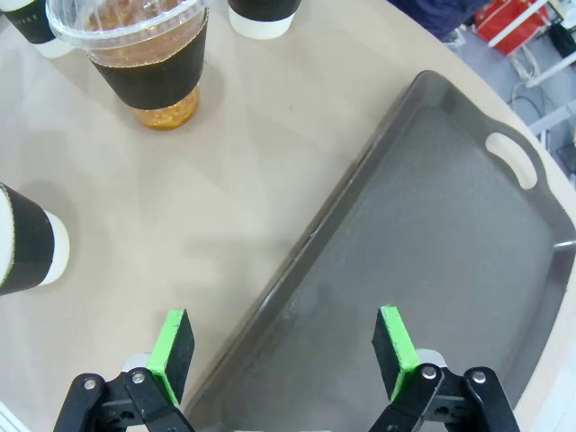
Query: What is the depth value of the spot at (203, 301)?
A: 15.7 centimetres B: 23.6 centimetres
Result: B
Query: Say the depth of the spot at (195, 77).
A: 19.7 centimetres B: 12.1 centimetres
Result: A
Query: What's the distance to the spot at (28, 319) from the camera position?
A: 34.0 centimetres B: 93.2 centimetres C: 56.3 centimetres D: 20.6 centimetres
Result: D
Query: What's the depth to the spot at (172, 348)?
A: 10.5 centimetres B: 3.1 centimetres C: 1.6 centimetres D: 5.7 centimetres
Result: A
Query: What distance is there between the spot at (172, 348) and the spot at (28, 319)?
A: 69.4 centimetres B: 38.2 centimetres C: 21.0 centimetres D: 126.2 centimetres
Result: C
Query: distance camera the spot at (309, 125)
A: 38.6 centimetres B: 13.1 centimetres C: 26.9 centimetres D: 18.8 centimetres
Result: C
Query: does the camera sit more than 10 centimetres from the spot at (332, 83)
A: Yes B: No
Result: A
